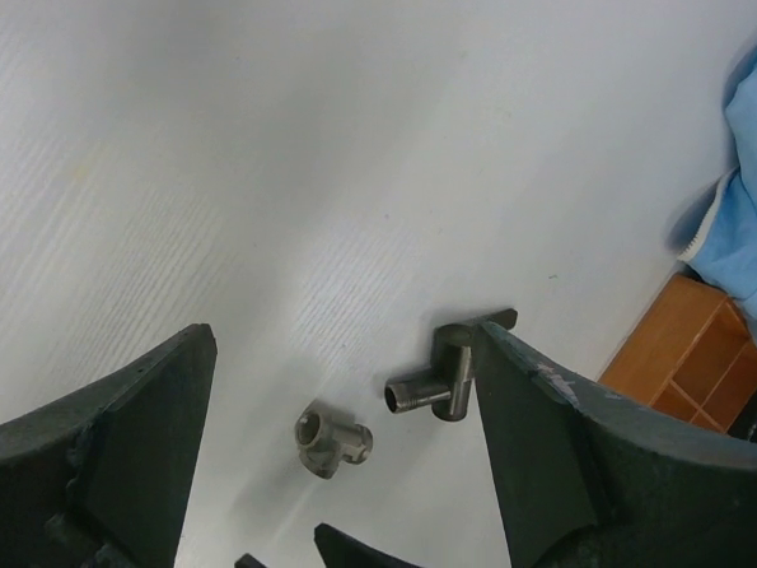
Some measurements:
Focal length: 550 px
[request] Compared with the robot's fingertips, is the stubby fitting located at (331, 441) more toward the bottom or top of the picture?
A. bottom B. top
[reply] A
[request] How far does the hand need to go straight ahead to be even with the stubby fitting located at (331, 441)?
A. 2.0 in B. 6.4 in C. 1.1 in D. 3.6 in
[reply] A
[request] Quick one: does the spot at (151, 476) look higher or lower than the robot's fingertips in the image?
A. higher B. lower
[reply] B
